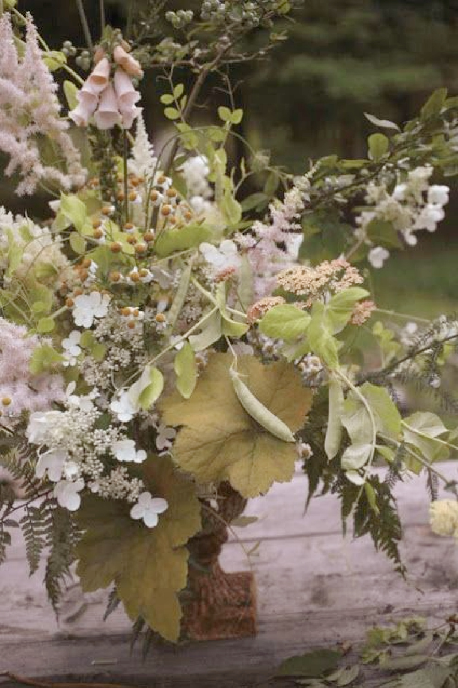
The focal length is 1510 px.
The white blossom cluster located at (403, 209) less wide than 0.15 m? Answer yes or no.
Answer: yes
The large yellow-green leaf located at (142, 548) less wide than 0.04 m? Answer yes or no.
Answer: no
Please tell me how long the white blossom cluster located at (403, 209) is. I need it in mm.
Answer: 94 mm
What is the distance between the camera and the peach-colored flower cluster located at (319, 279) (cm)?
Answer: 116.4 cm
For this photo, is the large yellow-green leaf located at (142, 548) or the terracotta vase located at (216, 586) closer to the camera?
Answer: the large yellow-green leaf
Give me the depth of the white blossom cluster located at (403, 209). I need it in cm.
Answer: 147.4 cm
